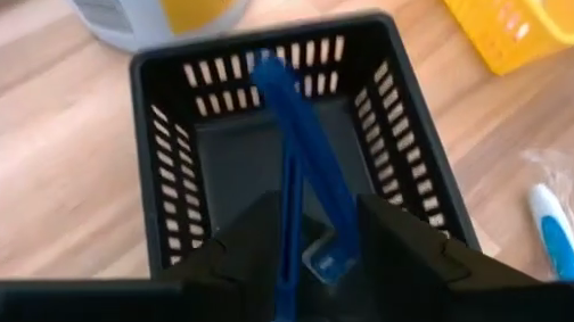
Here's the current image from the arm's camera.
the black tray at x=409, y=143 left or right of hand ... Right
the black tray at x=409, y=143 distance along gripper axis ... 48 millimetres
